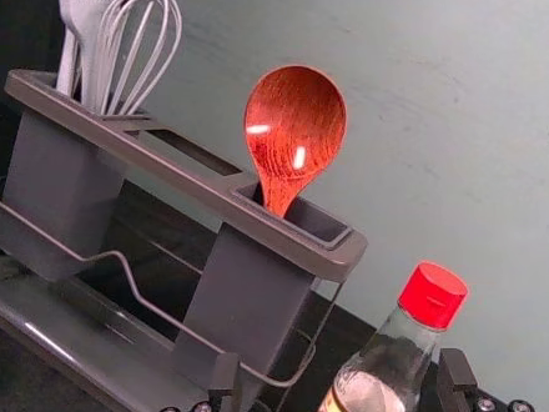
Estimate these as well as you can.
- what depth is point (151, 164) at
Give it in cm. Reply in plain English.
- It's roughly 27.0 centimeters from the lens.
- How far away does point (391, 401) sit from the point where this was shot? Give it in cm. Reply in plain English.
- 24.6 centimeters from the camera.
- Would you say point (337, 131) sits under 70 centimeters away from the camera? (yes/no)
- yes
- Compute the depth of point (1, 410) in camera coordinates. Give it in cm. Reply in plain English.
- About 28.9 centimeters from the camera.
